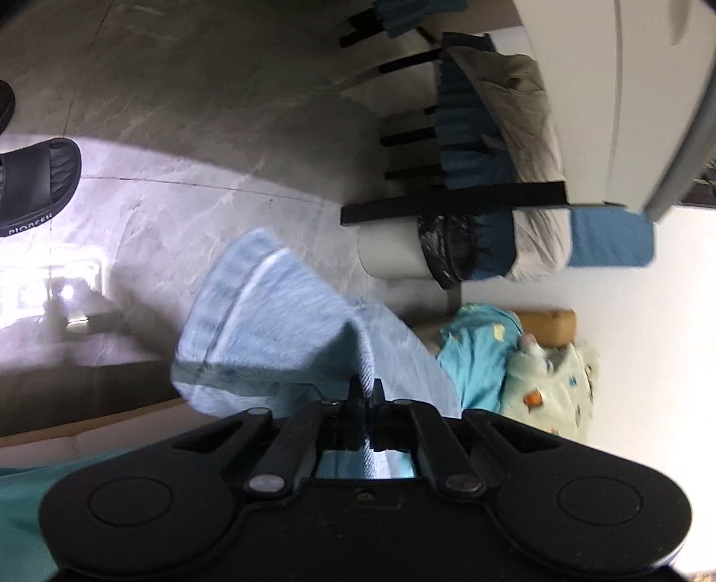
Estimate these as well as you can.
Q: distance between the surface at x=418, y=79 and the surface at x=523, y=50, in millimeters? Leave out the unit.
510
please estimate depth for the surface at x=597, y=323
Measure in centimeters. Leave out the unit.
102.5
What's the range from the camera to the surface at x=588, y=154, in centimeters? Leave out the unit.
29.6
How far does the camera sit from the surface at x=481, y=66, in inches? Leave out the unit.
25.3
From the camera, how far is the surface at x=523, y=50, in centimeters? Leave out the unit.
99.9
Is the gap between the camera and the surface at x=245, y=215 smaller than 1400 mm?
Yes.
